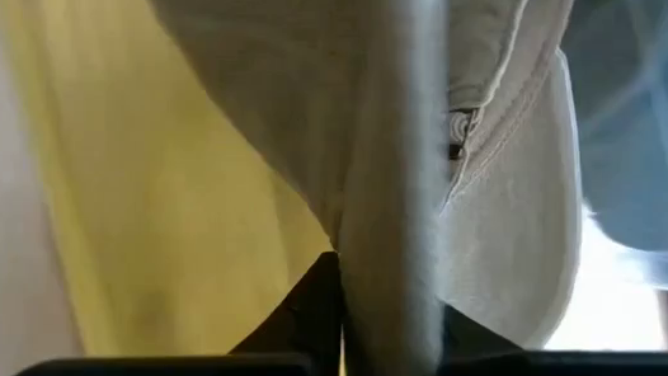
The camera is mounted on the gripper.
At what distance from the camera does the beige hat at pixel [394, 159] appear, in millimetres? 75 mm, roughly.
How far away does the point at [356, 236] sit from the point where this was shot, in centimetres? Roughly 8.6 cm from the viewpoint.
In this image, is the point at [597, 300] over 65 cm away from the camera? no
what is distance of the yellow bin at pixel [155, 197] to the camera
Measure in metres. That's 0.175 m.
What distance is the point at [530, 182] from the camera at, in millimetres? Approximately 158 mm.
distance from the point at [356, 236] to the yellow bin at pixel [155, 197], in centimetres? Around 12.2 cm, point to point.
